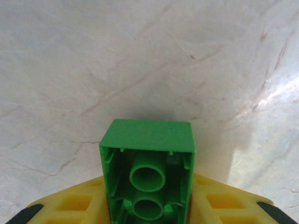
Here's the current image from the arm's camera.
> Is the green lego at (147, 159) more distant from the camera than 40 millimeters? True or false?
True.
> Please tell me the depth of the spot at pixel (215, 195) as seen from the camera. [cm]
7.0 centimeters.
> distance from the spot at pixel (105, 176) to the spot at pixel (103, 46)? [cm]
5.1 centimeters.
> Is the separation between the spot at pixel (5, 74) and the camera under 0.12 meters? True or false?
True.
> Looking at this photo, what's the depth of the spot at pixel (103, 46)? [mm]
76 millimeters.
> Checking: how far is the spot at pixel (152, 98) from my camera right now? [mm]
82 millimeters.
